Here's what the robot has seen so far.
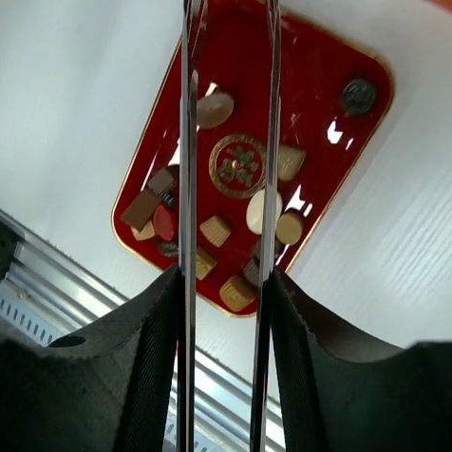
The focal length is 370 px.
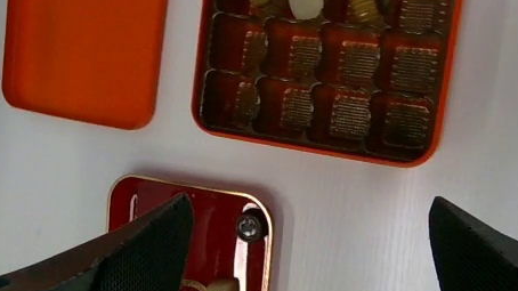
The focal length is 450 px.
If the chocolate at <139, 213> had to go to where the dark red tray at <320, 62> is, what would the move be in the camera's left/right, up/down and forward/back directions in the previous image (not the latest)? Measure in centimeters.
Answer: 15 right, 11 up, 6 back
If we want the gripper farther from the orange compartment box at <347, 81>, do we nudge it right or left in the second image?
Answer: left
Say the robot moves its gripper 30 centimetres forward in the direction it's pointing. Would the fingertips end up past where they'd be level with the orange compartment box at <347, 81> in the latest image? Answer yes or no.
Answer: Yes
